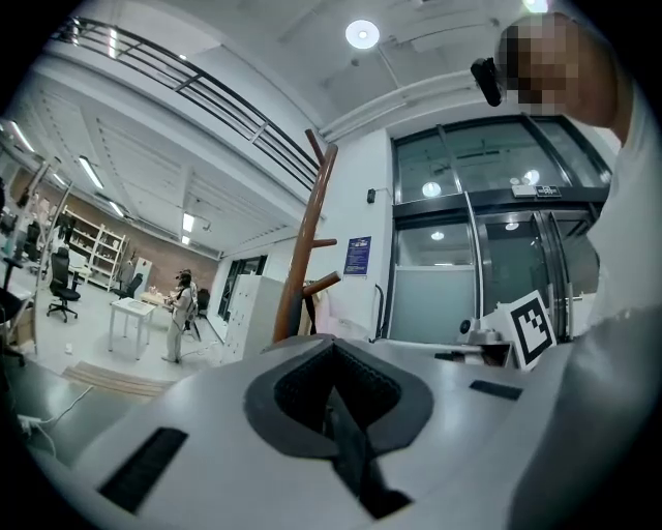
Query: Let me know the depth of the rack near <305, 248>. Measure in metres.
Result: 0.30 m
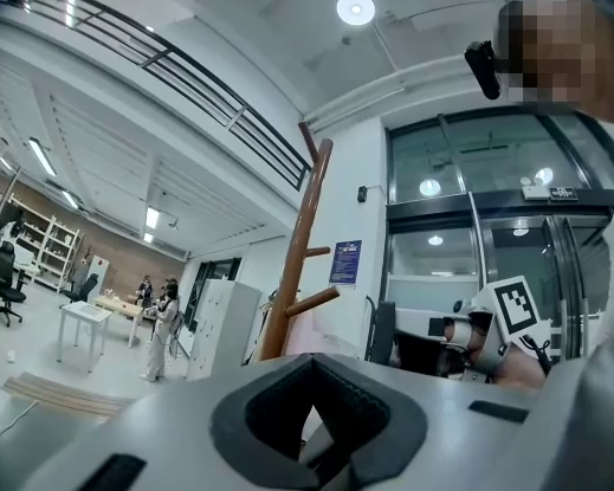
Query: Let me know the depth of the bag near <415, 348>. Measure in metres.
Result: 0.16 m
